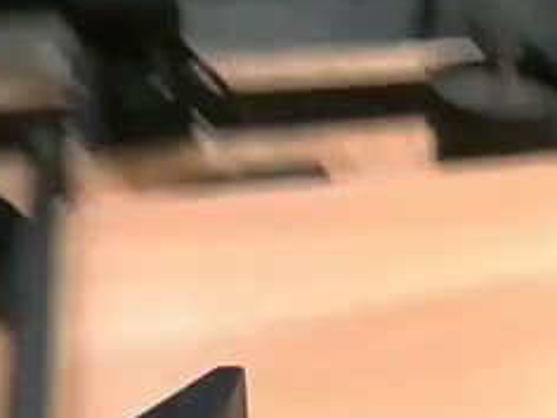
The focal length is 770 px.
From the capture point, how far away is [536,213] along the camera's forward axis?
32.2 centimetres

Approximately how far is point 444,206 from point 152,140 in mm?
412

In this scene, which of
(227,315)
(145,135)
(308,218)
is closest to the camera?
(227,315)

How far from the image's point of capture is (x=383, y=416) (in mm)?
224

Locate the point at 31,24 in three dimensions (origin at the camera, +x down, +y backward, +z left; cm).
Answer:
(-21.3, -94.3, 28.4)

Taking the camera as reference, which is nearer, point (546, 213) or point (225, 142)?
point (546, 213)

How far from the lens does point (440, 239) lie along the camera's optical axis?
0.303m

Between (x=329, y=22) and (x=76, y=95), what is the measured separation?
2719 millimetres

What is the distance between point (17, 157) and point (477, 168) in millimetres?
447

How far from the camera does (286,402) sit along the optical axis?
230 millimetres

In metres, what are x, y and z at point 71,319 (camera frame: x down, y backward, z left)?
(0.038, -0.265, 0.069)

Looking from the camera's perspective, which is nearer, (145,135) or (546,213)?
(546,213)

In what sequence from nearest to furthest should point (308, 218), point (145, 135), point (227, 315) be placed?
point (227, 315) < point (308, 218) < point (145, 135)

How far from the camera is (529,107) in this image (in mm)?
571

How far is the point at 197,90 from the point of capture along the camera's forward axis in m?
0.710

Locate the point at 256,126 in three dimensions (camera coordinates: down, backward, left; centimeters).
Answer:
(-7.5, -71.8, 1.8)

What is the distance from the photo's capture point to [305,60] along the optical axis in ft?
2.748

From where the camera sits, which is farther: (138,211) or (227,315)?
(138,211)

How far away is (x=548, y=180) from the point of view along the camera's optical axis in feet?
1.135

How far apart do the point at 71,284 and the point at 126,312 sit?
2.7 cm

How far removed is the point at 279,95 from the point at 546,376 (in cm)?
55.0

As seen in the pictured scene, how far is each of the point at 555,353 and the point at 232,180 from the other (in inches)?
16.57

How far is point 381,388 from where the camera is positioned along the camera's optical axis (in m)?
0.234
